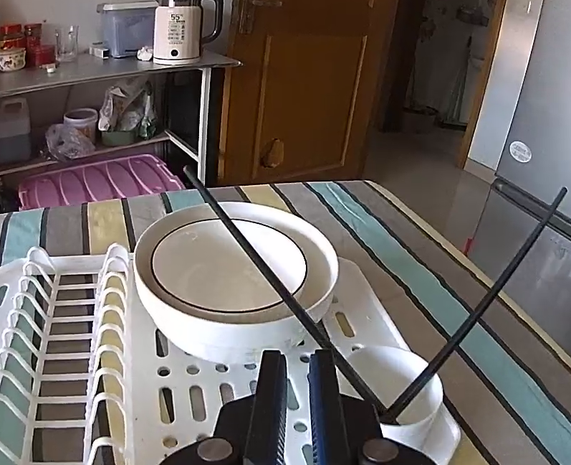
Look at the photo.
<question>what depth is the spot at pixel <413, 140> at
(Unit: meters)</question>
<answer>3.294 meters</answer>
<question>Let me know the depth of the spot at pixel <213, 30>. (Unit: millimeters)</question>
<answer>1256 millimeters</answer>
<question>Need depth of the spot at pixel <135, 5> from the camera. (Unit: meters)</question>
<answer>1.231 meters</answer>
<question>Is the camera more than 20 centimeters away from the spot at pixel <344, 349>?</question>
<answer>Yes</answer>
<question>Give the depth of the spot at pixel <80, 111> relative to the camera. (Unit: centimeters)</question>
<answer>145.7 centimeters</answer>
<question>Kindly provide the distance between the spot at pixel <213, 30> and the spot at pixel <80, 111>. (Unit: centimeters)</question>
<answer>59.2 centimeters</answer>
